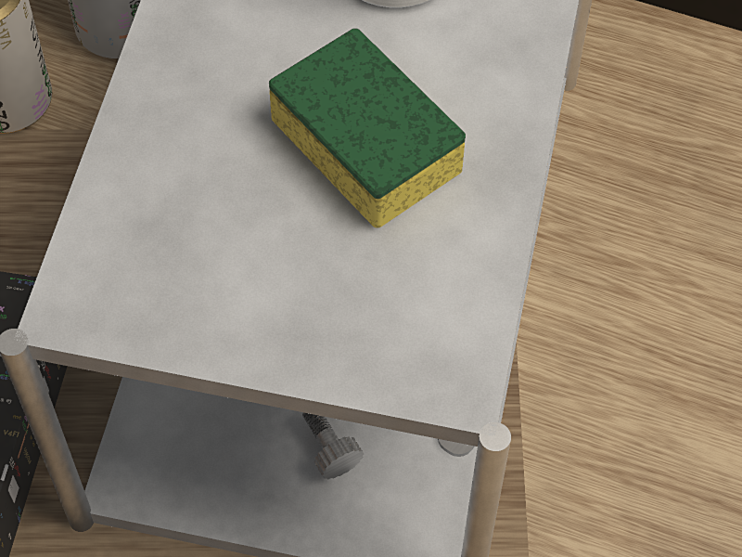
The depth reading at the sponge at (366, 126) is 81 centimeters.
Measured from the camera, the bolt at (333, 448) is 96 centimeters away.
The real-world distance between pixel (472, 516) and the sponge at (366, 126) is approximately 21 centimeters.
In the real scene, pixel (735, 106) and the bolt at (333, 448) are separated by 41 centimeters, point to point.
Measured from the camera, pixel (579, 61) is 113 centimeters away.
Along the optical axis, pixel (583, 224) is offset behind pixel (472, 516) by 26 centimeters.
